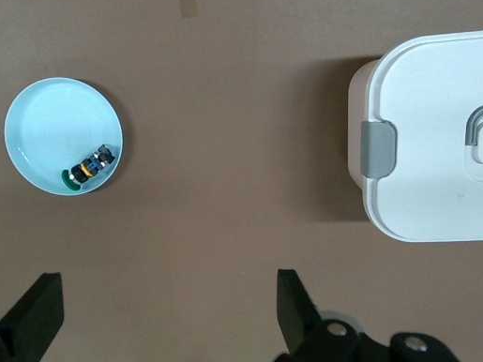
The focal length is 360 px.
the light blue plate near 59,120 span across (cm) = 18.5
